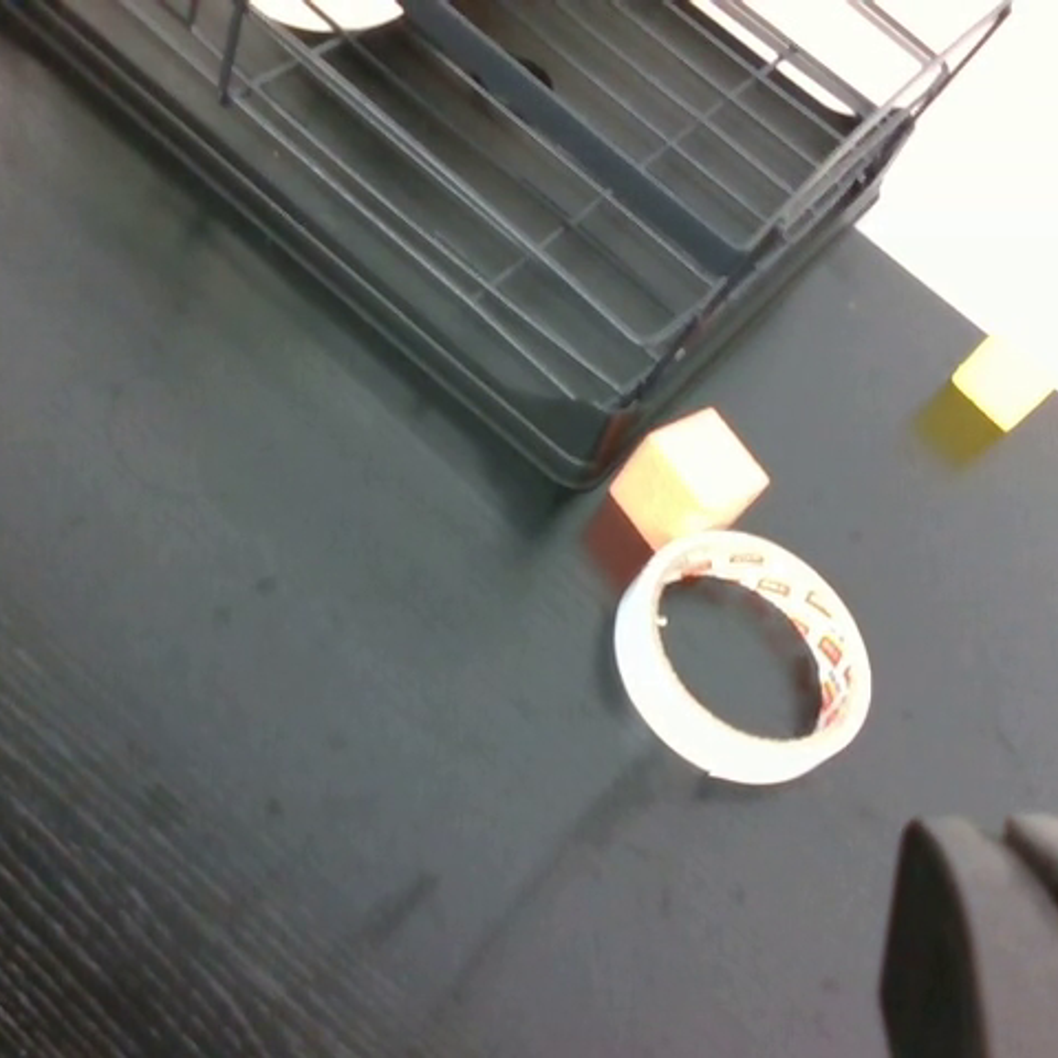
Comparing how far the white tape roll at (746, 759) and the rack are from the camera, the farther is the rack.
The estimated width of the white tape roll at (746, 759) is 94 mm.
